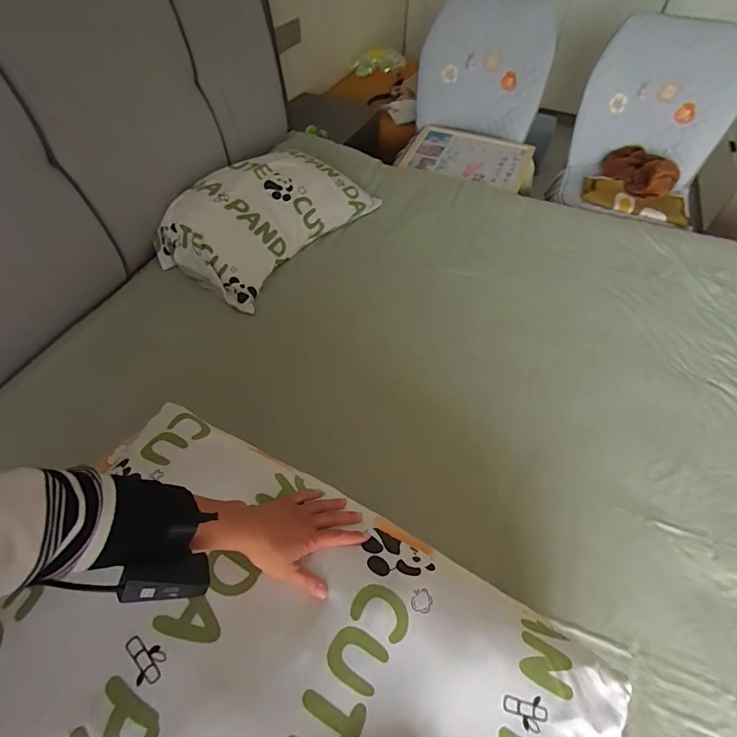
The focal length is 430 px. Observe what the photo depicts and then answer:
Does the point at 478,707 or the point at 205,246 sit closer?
the point at 478,707

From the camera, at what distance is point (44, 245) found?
1.029m

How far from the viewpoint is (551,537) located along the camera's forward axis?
789 millimetres

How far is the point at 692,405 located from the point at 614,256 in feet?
1.638

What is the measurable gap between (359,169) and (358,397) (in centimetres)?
91.9

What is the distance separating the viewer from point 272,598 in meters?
0.470

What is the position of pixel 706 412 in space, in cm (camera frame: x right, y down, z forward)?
(71.5, 9.4, 91.4)

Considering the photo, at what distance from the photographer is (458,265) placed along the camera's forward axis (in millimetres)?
1176

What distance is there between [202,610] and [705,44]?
1875 mm

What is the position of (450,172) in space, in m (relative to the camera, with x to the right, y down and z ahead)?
(0.287, -0.683, 1.508)

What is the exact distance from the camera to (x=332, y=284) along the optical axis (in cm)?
113.4

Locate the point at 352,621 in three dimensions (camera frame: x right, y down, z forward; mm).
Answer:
(-17, 270, 462)

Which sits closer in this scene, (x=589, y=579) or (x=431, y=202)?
(x=589, y=579)

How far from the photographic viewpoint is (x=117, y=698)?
0.401 meters

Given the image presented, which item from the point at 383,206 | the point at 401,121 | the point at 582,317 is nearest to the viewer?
the point at 582,317

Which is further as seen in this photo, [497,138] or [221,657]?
[497,138]

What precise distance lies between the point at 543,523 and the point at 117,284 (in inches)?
43.92

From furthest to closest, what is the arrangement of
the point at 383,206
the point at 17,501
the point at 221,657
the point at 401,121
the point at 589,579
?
1. the point at 401,121
2. the point at 383,206
3. the point at 589,579
4. the point at 221,657
5. the point at 17,501

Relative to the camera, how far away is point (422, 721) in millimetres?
421

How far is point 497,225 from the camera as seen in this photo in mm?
1300

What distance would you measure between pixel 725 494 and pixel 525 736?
64.7cm

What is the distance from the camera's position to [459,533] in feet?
2.794

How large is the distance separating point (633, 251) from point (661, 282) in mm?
132
